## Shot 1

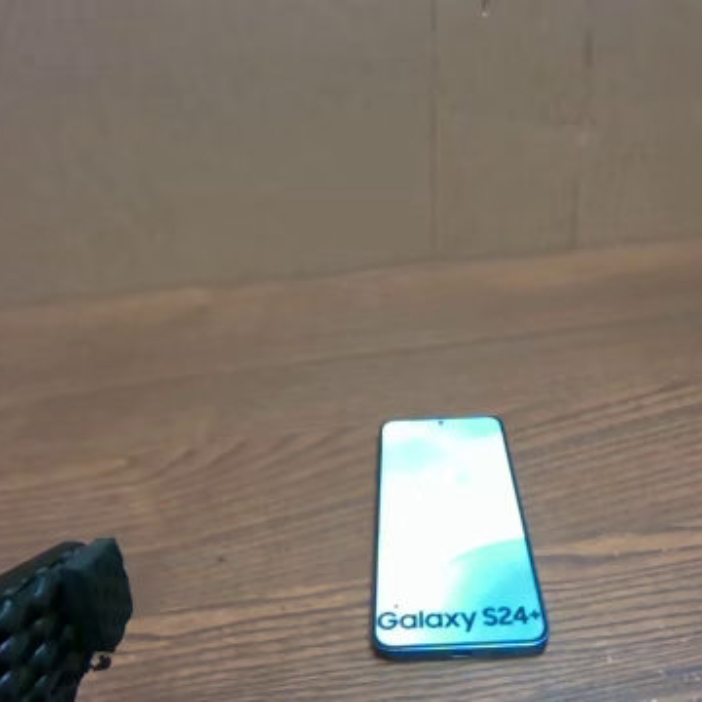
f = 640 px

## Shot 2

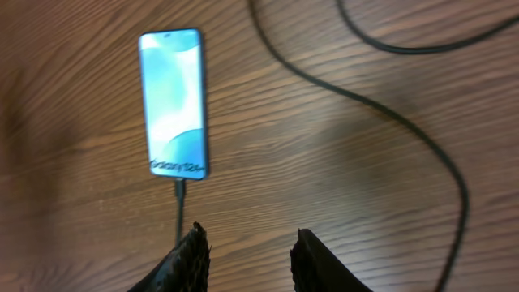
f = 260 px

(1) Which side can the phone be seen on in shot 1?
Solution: right
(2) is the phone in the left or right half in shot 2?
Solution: left
